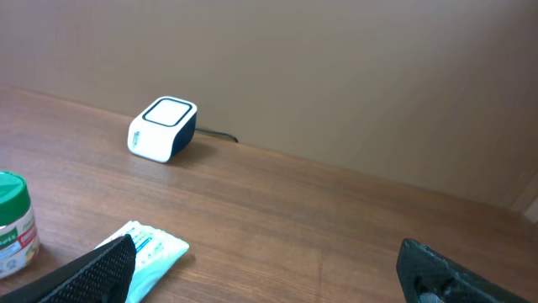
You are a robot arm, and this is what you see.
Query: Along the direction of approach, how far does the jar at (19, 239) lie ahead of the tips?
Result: The jar at (19, 239) lies ahead of the gripper tips, along the gripper axis, by 11.5 cm.
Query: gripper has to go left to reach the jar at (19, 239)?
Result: yes
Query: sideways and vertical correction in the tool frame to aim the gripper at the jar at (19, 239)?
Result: To center the jar at (19, 239) on the tool axis, the gripper moves 22.3 cm to the left and 10.3 cm down.
